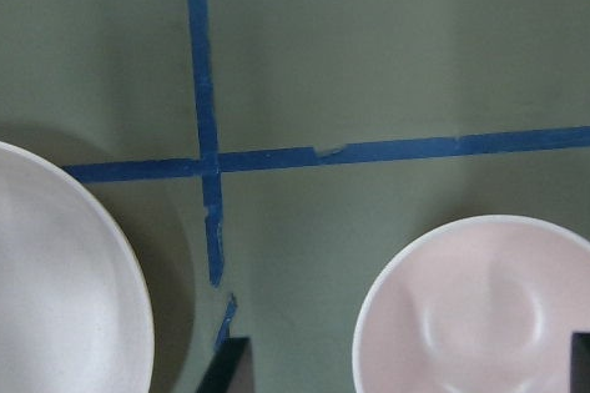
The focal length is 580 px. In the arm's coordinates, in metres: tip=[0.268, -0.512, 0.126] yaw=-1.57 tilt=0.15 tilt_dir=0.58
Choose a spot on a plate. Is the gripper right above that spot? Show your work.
Plate: pixel (469, 317)
Going straight down, the gripper lands at: (412, 272)
Error right in the picture ≈ 0.027 m
Error up in the picture ≈ -0.026 m
Picture right, in the arm's axes = (cos(yaw), sin(yaw)) = (cos(-1.57), sin(-1.57)) = (0.001, -1.000)
Picture up, in the arm's axes = (-sin(yaw), cos(yaw)) = (1.000, 0.001)
Move = error right × picture right + error up × picture up = 0.027 × (0.001, -1.000) + (-0.026) × (1.000, 0.001) = (-0.026, -0.027) m
Target = tip + move = (0.268, -0.512) + (-0.026, -0.027) = (0.242, -0.539) m
Length of the move = √((-0.026)² + (-0.027)²) = 0.037 m
Lined up (within 0.02 m)? 0.037 ≥ 0.02, so no
